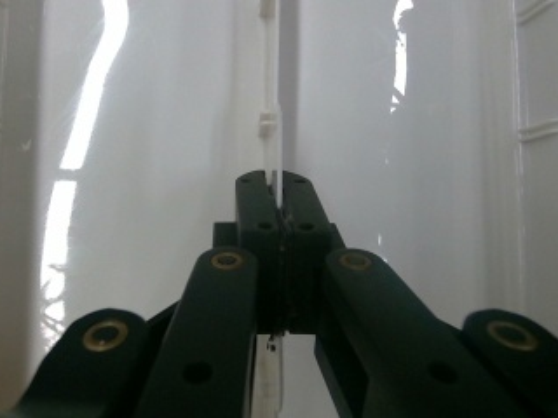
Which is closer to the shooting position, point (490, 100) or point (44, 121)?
point (44, 121)

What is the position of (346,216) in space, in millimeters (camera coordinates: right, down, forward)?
(31, 4, 181)

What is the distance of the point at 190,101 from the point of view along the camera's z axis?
0.175 metres

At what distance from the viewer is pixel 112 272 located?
165 mm

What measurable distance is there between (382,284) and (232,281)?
1.11 inches

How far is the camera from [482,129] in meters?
0.191

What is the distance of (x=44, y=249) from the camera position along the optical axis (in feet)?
0.532

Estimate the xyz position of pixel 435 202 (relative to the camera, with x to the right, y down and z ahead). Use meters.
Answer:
(0.074, -0.003, 0.187)

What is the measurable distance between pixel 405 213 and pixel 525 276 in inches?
2.36

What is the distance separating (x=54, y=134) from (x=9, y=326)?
0.088 m

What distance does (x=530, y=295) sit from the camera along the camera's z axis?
180 millimetres

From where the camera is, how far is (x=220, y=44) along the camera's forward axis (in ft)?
0.583

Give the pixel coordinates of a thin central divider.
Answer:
[274,131]

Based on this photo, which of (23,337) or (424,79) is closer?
(23,337)

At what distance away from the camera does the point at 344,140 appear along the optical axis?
7.23 inches

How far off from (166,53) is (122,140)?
0.152ft

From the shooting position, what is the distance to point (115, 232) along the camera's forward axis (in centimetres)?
16.7
